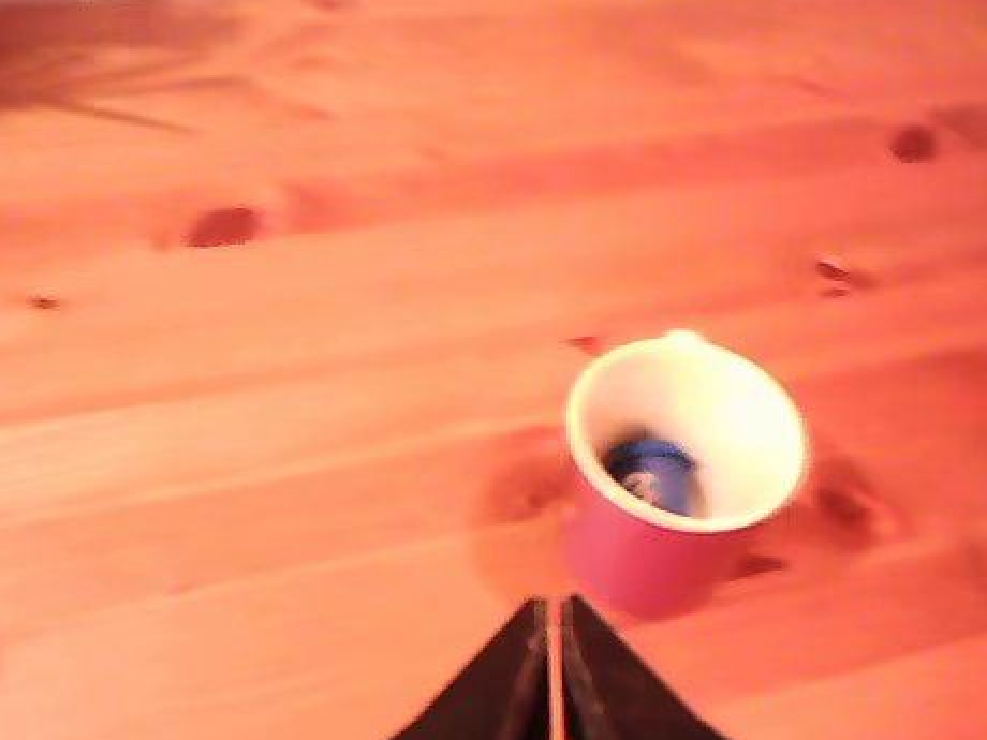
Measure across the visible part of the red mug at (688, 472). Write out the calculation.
Actual size: about 7.8 cm
Opposite edges: (578, 472), (805, 472)
Size in pixels = 805 - 578 = 227 px
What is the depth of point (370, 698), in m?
0.352
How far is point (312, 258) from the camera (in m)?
0.491
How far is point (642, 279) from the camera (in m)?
0.506
